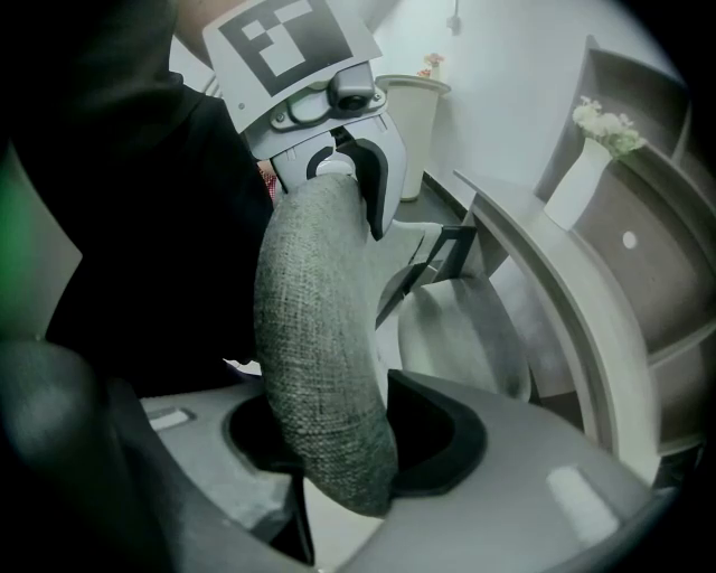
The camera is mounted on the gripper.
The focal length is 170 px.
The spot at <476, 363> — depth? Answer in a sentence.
Measured from the camera, the spot at <476, 363> is 365 mm away.
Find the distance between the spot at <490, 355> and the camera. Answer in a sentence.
The distance between the lens and the spot at <490, 355> is 372 mm.
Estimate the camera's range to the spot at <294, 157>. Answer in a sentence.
The spot at <294, 157> lies at roughly 105 mm from the camera.
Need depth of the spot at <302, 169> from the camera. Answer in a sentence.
The spot at <302, 169> sits 112 mm from the camera.
